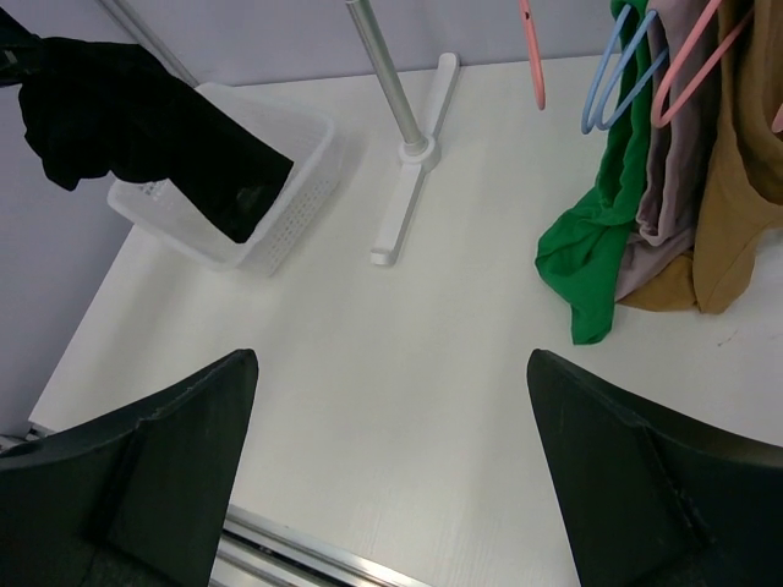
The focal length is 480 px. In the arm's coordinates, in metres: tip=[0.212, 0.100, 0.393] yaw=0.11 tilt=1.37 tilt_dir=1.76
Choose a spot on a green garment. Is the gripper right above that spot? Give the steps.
Green garment: at (580, 251)
Going straight down, the gripper lands at: (531, 488)
Offset right in the image ≈ 0.087 m
Offset up in the image ≈ 0.229 m
Image right, in the arm's axes = (cos(yaw), sin(yaw)) = (cos(0.11), sin(0.11)) = (0.994, 0.110)
Image up, in the arm's axes = (-sin(yaw), cos(yaw)) = (-0.110, 0.994)
Move = offset right × image right + offset up × image up = 0.087 × (0.994, 0.110) + 0.229 × (-0.110, 0.994) = (0.061, 0.237) m
Goal = tip + move = (0.212, 0.100) + (0.061, 0.237) = (0.273, 0.337) m
Distance to move = √(0.061² + 0.237²) = 0.245 m
Lined up (within 0.02 m)? 0.245 ≥ 0.02, so no
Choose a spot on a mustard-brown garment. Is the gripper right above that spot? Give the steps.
Mustard-brown garment: at (743, 192)
Going straight down, the gripper lands at: (531, 488)
Offset right in the image ≈ 0.186 m
Offset up in the image ≈ 0.162 m
Image right, in the arm's axes = (cos(yaw), sin(yaw)) = (cos(0.11), sin(0.11)) = (0.994, 0.110)
Image up, in the arm's axes = (-sin(yaw), cos(yaw)) = (-0.110, 0.994)
Move = offset right × image right + offset up × image up = 0.186 × (0.994, 0.110) + 0.162 × (-0.110, 0.994) = (0.167, 0.181) m
Goal = tip + move = (0.212, 0.100) + (0.167, 0.181) = (0.379, 0.281) m
Distance to move = √(0.167² + 0.181²) = 0.246 m
Lined up (within 0.02 m)? 0.246 ≥ 0.02, so no
